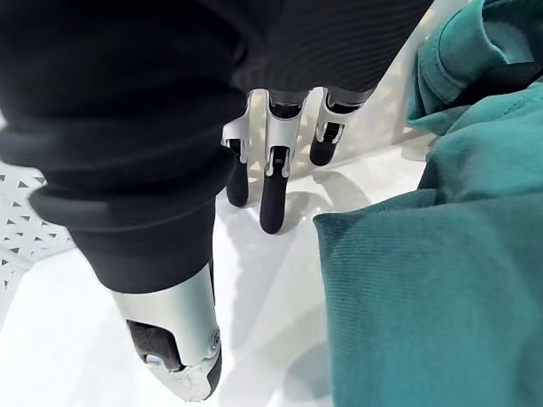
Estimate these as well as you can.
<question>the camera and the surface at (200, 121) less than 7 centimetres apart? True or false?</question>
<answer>true</answer>
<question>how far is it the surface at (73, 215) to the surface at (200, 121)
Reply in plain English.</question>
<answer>distance from the surface at (73, 215) to the surface at (200, 121) is roughly 3.2 centimetres</answer>
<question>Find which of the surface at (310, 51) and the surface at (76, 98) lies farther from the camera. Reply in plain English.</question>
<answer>Of the pair the surface at (310, 51) and the surface at (76, 98), the one farther out is the surface at (310, 51).</answer>
